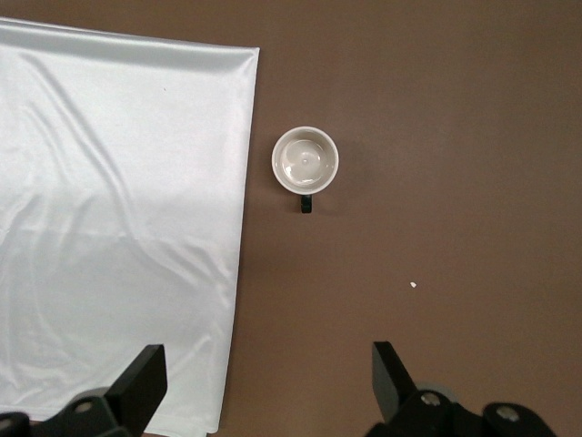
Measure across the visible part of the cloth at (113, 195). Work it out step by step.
True size ≈ 62.6 cm
Edges: (96, 386), (129, 35)
Apparent size = sqrt((129 - 96)^2 + (386 - 35)^2) = 353 px
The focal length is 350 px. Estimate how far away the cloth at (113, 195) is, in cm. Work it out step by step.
Depth = focal length * true size / apparent size = 350 * 62.6 / 353 = 62.1 cm
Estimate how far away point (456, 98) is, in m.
0.560
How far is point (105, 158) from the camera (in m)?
0.593
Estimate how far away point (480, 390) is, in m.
0.628
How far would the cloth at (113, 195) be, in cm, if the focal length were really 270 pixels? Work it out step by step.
Depth = focal length * true size / apparent size = 270 * 62.6 / 353 = 47.9 cm
